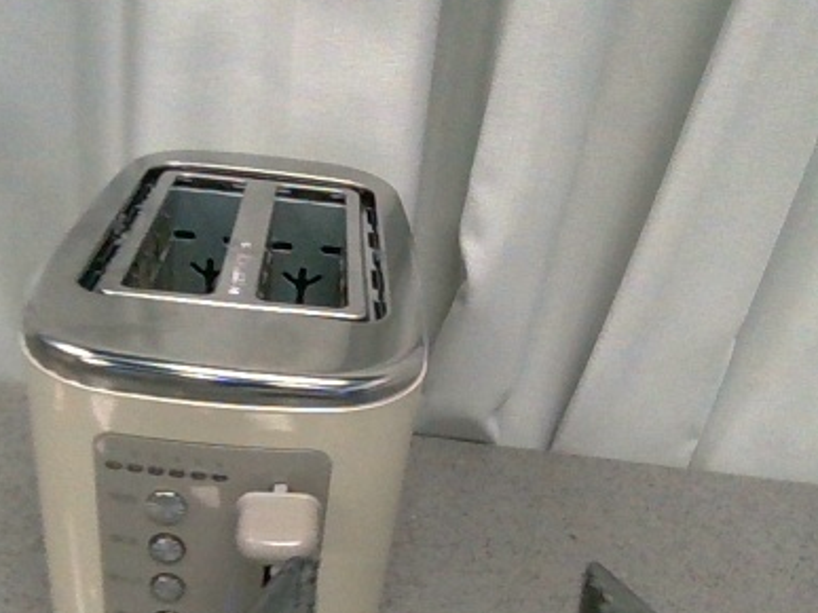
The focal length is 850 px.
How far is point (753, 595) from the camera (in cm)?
50.0
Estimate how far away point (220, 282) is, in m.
0.337
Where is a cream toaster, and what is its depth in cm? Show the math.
Location: (193, 356)
Edges: (32, 426), (413, 415)
Size in the image = √((413 - 32)² + (426 - 415)²) = 381 px
Actual size ≈ 14.1 cm
Depth = focal length · actual size / size in the image = 850 · 14.1 / 381 = 31.5 cm
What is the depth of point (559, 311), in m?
0.551
